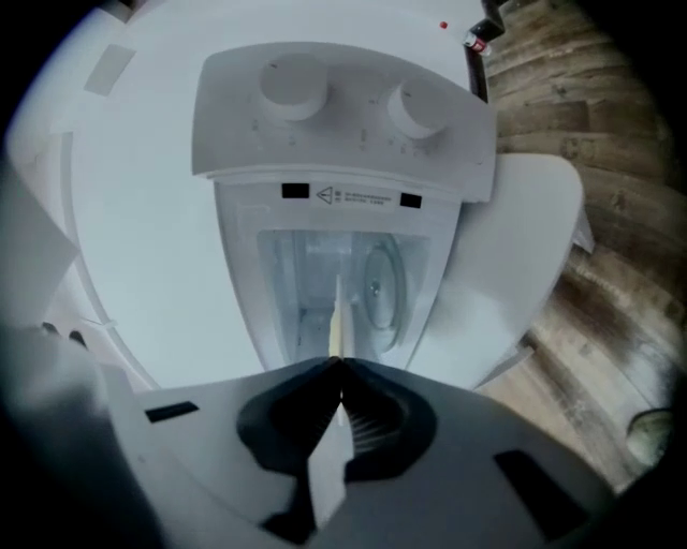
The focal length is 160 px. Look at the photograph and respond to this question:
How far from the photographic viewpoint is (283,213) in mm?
123

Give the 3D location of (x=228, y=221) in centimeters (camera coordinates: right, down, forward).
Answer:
(-9.8, -4.6, 11.6)

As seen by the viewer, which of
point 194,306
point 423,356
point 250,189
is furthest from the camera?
point 194,306

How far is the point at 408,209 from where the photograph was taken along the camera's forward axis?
14.4 centimetres

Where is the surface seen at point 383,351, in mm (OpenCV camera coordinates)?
(77, 148, 297)

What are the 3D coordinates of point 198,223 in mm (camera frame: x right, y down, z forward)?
(-452, -162, 388)

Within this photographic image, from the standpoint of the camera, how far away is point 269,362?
19.5 centimetres

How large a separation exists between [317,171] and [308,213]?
1.44 inches

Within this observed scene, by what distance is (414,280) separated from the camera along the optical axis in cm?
20.2

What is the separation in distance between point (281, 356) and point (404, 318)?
181 mm

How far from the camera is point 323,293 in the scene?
44.7 cm

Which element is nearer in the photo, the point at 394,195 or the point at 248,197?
the point at 248,197

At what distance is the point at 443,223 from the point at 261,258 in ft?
0.620

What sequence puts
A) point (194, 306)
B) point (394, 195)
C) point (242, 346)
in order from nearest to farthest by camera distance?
point (394, 195) < point (194, 306) < point (242, 346)

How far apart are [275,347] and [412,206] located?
22.4 centimetres

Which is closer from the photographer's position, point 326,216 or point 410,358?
point 326,216

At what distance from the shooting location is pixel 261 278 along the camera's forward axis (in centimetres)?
14.5

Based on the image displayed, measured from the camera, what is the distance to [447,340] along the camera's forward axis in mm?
191

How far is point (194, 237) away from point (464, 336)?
0.698 meters

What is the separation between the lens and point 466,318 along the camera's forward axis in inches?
6.47

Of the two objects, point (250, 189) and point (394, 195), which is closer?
point (250, 189)

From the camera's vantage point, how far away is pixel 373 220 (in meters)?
0.143

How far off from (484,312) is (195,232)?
0.695 metres
